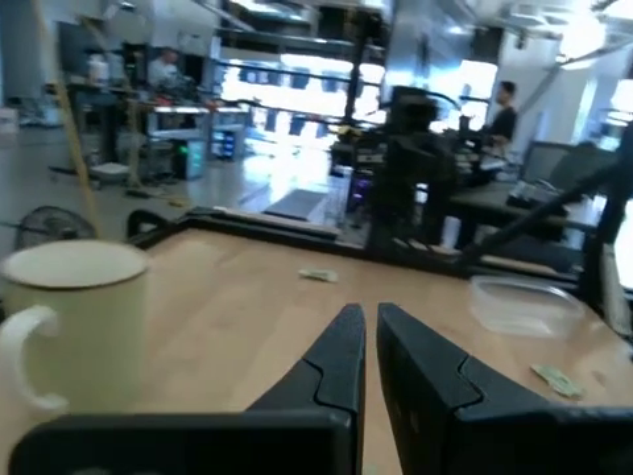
the spot at column 302, row 205 rearward offset from the spot at column 252, row 231 (m): 4.07
the spot at column 144, row 83 rearward offset from the spot at column 1, row 222 (m): 1.50
the spot at column 158, row 218 rearward offset from the spot at column 189, row 405 (m): 0.40
direct distance the spot at column 302, row 205–the spot at column 252, row 231 (m): 4.09
